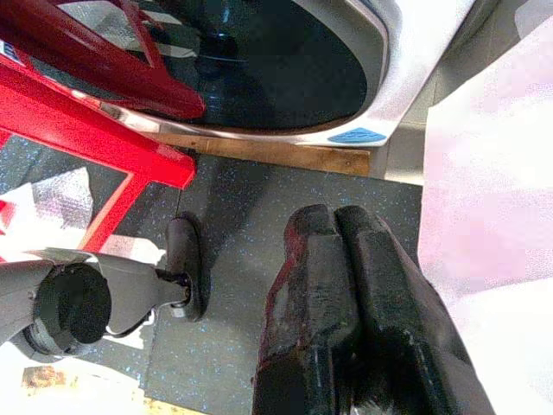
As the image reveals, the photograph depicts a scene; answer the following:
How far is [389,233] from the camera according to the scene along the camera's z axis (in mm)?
72

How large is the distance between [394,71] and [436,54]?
4.6 centimetres

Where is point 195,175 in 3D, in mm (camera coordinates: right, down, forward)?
(-167, -55, 694)

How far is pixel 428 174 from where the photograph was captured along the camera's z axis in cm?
32.2

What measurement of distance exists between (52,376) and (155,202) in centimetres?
45.8

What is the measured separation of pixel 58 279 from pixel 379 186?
51.9 centimetres

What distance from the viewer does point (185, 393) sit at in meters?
0.657

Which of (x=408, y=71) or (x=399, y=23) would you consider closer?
(x=399, y=23)

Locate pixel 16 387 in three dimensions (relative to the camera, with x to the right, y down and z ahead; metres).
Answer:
(-0.586, 0.411, 0.770)

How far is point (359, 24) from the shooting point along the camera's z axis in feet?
0.800

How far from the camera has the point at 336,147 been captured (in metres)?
0.719

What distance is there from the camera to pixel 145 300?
1.497 ft

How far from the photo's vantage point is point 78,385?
0.743 meters

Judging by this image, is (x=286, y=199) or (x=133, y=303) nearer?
(x=133, y=303)

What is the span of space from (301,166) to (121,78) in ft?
1.206

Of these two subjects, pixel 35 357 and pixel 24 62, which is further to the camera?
pixel 24 62

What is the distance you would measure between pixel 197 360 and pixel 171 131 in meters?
0.485

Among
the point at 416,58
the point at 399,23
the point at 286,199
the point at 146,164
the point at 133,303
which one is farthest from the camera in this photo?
the point at 286,199

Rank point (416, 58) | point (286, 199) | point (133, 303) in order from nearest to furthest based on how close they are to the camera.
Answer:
point (416, 58)
point (133, 303)
point (286, 199)

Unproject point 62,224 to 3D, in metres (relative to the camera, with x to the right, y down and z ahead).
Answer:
(-0.457, 0.044, 0.726)

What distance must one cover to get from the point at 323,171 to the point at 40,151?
0.621m

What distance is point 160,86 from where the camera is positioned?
0.565 meters

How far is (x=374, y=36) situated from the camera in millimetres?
260
